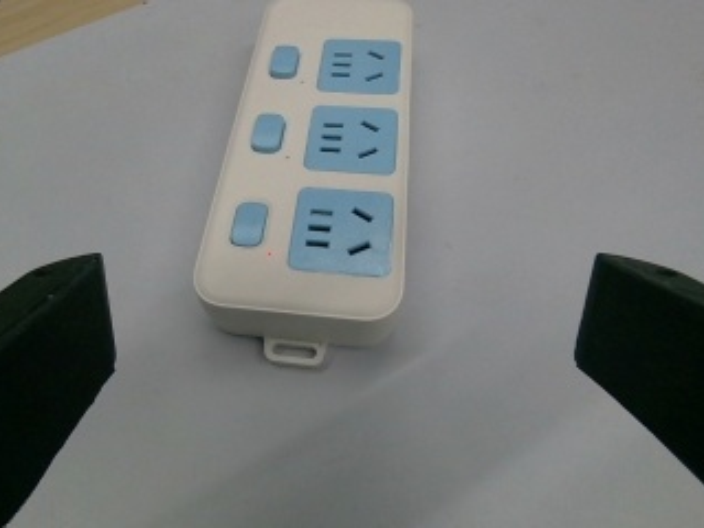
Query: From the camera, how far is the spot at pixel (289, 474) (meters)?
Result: about 0.155 meters
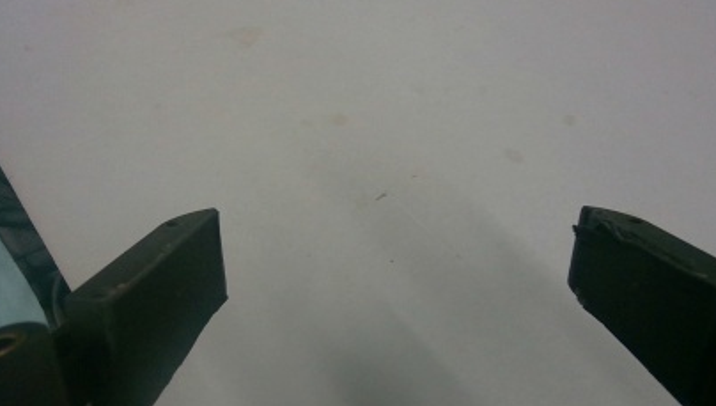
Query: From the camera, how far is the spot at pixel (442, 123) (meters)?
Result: about 0.193 meters
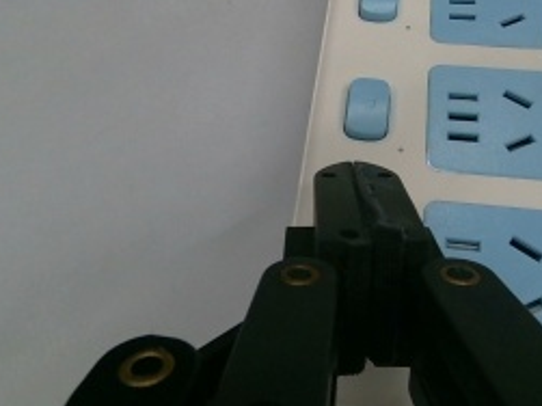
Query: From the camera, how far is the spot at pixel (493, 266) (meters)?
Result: about 0.101 meters
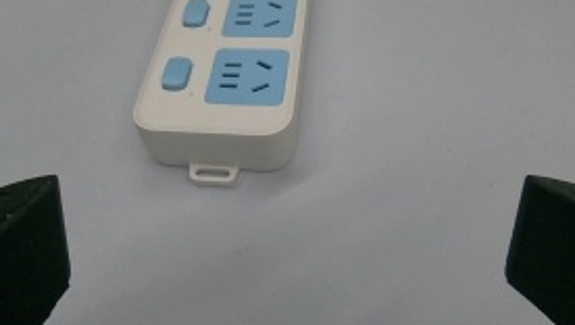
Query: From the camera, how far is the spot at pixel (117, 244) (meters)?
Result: about 0.190 meters
